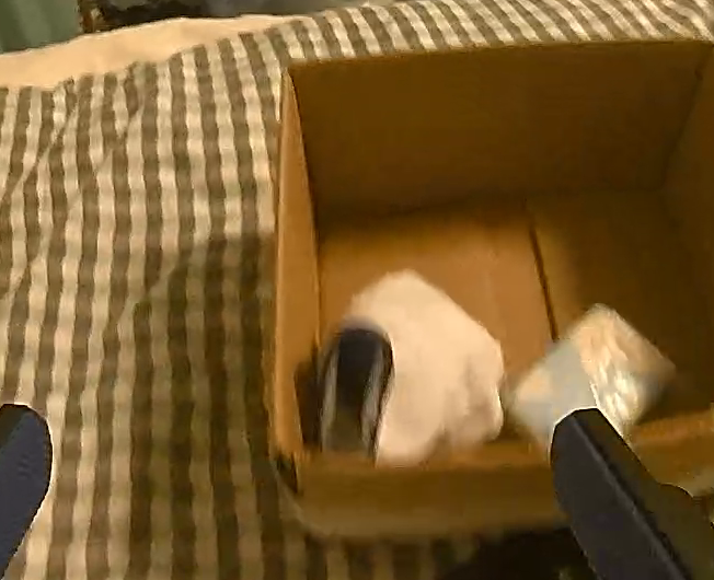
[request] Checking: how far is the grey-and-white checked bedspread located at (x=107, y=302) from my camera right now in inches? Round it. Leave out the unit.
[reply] 13
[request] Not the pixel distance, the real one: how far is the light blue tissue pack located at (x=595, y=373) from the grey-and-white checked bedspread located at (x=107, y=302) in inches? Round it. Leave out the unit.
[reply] 10
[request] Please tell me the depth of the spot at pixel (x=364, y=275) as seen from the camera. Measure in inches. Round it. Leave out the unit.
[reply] 14
